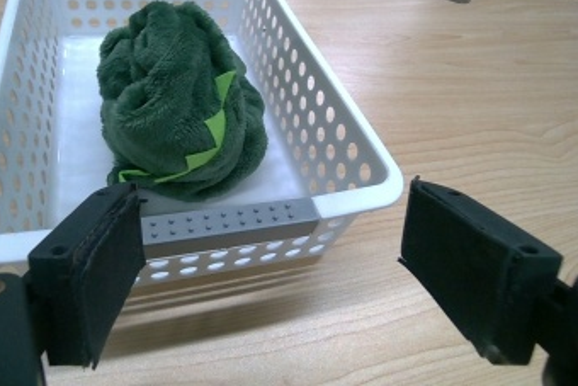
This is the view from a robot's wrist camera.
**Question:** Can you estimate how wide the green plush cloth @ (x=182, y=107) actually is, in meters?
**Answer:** 0.099 meters

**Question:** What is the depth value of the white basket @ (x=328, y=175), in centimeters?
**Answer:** 21.0 centimeters

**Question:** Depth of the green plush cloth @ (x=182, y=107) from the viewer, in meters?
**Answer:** 0.161 meters

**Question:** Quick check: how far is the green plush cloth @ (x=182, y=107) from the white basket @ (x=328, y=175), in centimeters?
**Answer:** 9.5 centimeters

